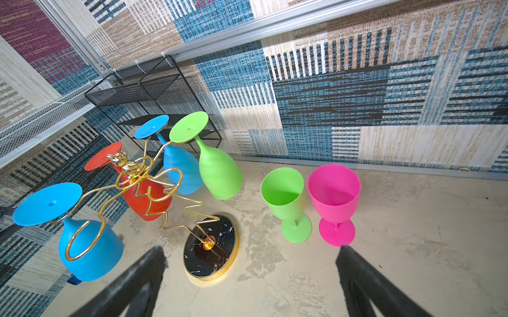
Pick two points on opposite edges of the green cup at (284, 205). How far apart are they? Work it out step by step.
Physical span ≈ 6.6 cm
Opposite edges: (269, 208), (305, 202)
Span in pixels = √((305 - 269)² + (208 - 202)²) = 36 px
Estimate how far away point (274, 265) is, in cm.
40.7
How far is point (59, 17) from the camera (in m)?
0.571
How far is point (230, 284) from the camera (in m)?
0.412
